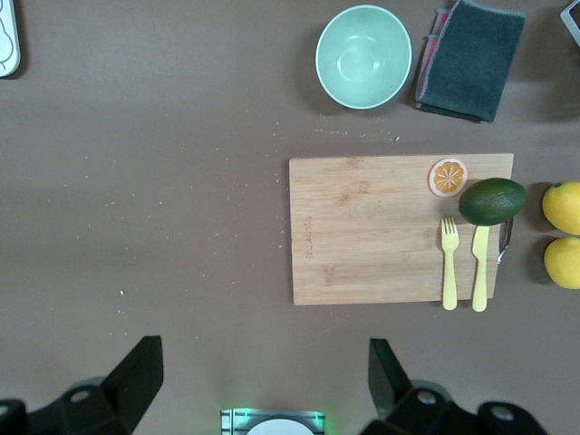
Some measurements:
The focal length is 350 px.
To point my fingers straight at the slice at pixel column 448, row 174, up or down in my image? up
Estimate how far the slice at pixel column 448, row 174 sits to the left or right of the gripper tips. Measure in cm. Use signs: + is left. -24
Estimate the left/right move needed to align the gripper with the cutting board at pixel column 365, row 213. Measure in cm. Positive means left. -13
For the tool to point directly at the cutting board, does it move up or down in the camera picture? up
Checking: how far is the cutting board from my camera right now? Measure in cm. 53
How far is it, along the gripper's heading, from the fingertips to the slice at pixel column 448, row 174? Measure in cm. 36
